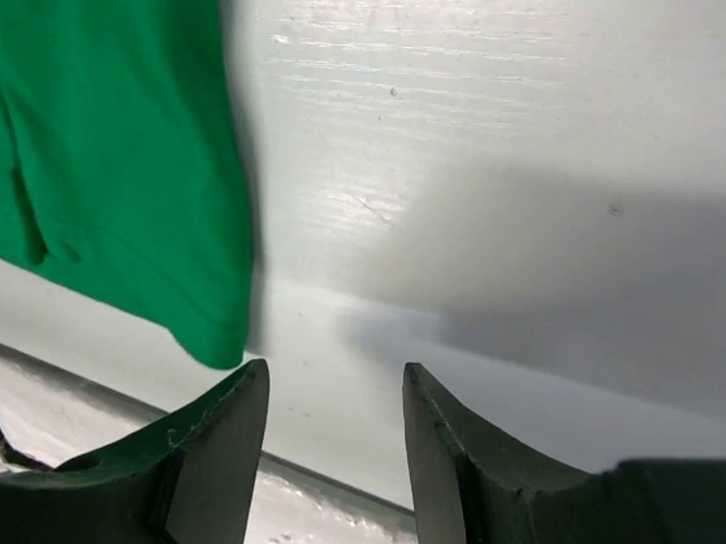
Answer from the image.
hmm, the cloth at (83, 162)... left of my hand or right?
Answer:
Left.
Could you estimate how far the cloth at (83, 162) is from the camera, in inches?
Answer:
Roughly 6.8 inches.
